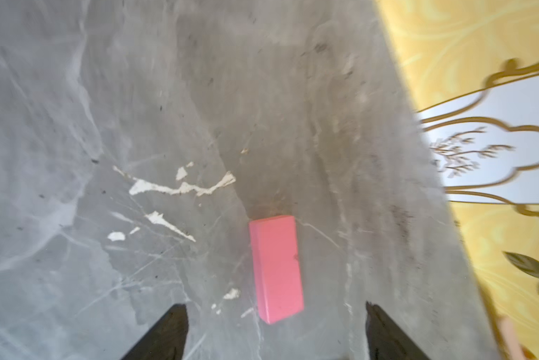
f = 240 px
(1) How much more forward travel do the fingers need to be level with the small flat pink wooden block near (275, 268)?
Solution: The gripper's remaining advance to be level with the small flat pink wooden block near (275, 268) is 5.2 cm.
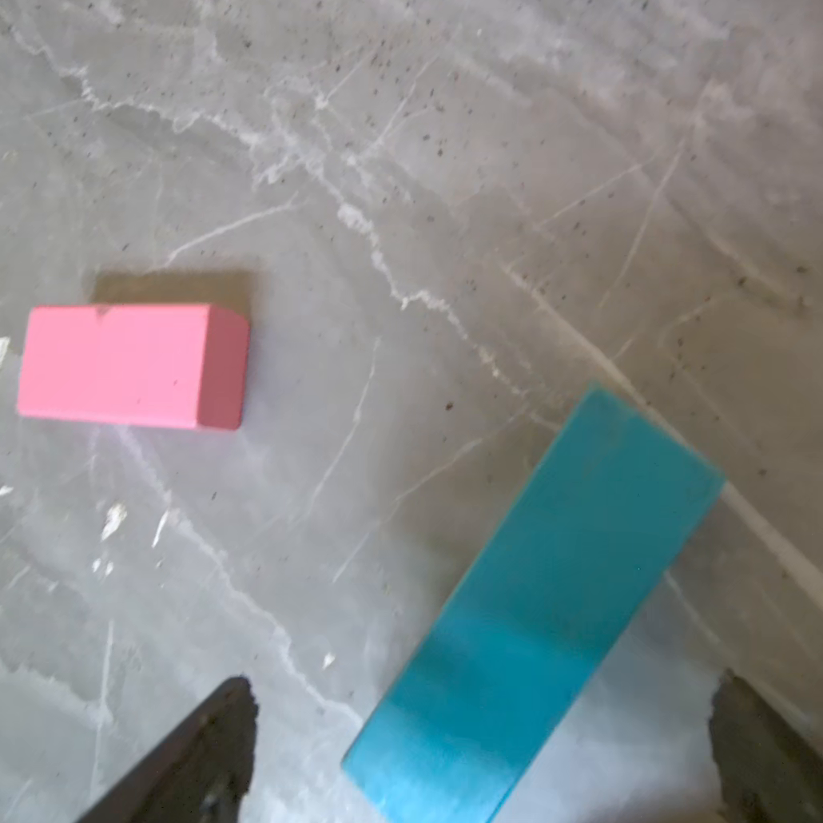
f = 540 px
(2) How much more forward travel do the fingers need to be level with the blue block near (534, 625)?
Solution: The gripper's remaining advance to be level with the blue block near (534, 625) is 1.0 cm.
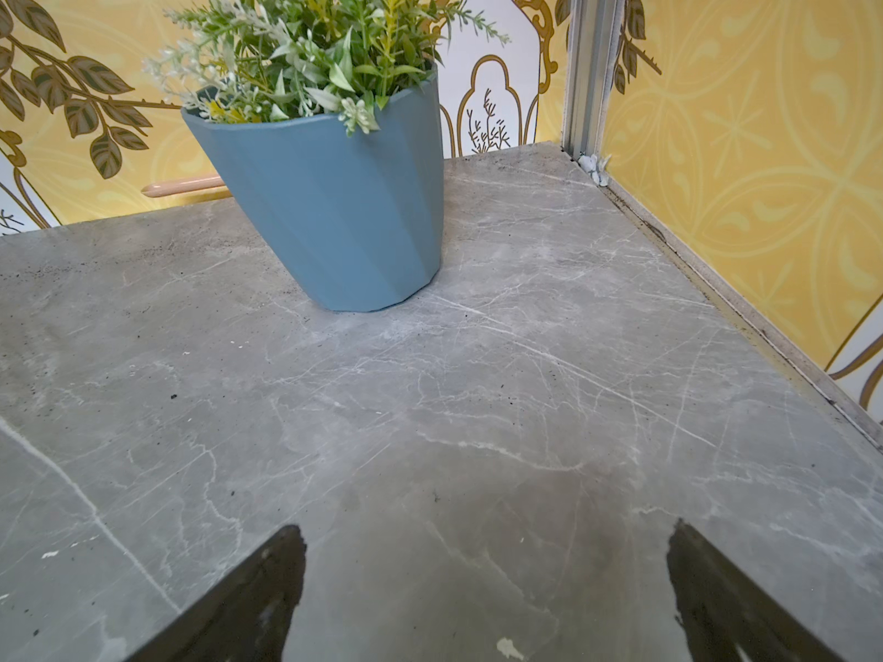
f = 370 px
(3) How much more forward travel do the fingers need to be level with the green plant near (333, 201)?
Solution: The gripper's remaining advance to be level with the green plant near (333, 201) is 14.3 cm.
